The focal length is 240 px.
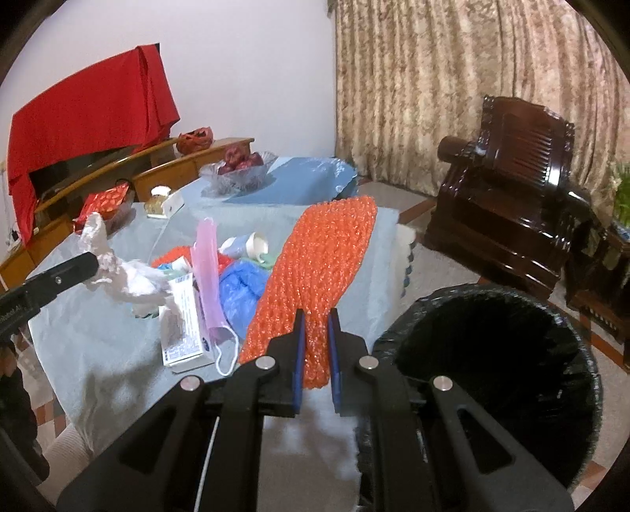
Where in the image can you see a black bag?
[583, 378]

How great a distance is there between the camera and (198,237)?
0.318m

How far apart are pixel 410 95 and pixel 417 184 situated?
0.824 metres

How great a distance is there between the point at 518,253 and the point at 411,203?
1.062 metres

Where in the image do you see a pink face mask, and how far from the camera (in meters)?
(209, 276), 0.283 meters

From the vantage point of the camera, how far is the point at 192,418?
4.9cm

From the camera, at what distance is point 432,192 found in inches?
74.98

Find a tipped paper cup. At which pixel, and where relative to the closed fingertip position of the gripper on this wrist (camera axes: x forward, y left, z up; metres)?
(252,244), offset (0.232, 0.098, 0.057)

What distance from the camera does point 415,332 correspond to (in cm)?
24.2

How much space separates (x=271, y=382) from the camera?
0.070 m

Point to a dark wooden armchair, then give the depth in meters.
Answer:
[508,189], 1.131 meters

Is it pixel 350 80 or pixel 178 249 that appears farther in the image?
pixel 350 80

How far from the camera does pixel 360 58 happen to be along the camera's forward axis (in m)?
1.694

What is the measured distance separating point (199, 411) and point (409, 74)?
2.296 meters

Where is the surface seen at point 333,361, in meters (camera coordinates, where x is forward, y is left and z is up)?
(0.083, -0.007, -0.038)

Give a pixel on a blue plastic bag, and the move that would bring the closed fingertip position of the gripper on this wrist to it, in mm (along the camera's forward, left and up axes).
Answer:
(240, 288), offset (149, 91, 0)

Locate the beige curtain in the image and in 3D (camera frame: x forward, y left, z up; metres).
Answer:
[453, 79], at (1.254, -1.067, 1.386)

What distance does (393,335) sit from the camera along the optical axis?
23.5 cm

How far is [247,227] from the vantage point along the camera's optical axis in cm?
50.8

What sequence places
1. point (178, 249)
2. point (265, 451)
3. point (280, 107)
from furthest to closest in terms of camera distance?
point (280, 107) → point (178, 249) → point (265, 451)

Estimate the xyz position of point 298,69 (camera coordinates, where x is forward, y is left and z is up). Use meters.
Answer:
(1.732, 0.163, 1.739)

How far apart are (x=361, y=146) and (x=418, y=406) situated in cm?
248.3

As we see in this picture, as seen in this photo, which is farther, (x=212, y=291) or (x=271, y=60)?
(x=271, y=60)
